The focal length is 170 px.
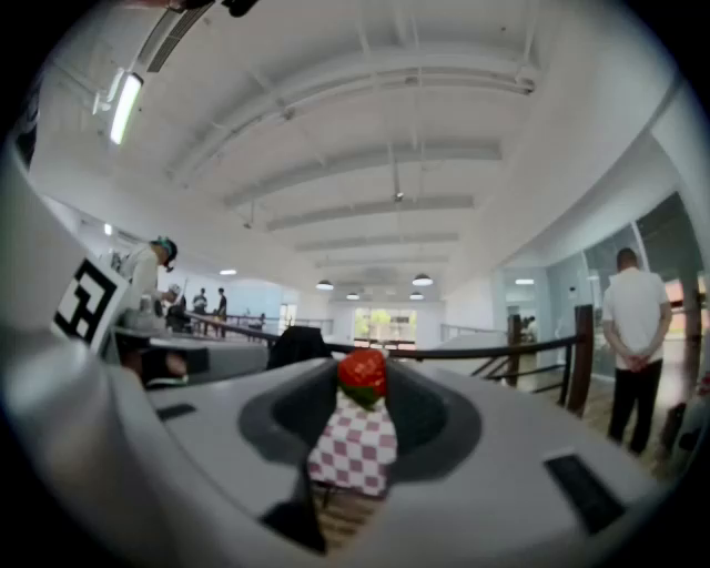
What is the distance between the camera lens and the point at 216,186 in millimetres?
2774

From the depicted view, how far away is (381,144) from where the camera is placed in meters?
2.188

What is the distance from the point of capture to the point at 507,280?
3.212 meters

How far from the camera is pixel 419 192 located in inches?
127.29

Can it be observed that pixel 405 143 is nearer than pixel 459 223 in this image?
Yes

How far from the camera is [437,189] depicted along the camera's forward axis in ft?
10.039

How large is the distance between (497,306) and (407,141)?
3.712m

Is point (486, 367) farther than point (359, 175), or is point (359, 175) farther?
point (359, 175)

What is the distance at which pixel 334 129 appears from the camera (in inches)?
76.34

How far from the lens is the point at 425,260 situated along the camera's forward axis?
19.847 feet

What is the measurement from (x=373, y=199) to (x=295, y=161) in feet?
6.108

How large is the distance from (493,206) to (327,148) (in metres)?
3.082

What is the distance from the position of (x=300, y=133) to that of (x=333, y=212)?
2.206 m

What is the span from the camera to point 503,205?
6.910 feet

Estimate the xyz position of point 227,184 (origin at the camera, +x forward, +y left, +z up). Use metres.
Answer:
(2.792, 2.863, 2.063)

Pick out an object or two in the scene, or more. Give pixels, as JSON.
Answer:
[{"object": "strawberry", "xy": [363, 376]}]

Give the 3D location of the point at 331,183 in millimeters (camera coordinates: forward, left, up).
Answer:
(3162, 584, 1987)

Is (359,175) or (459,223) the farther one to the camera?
(459,223)
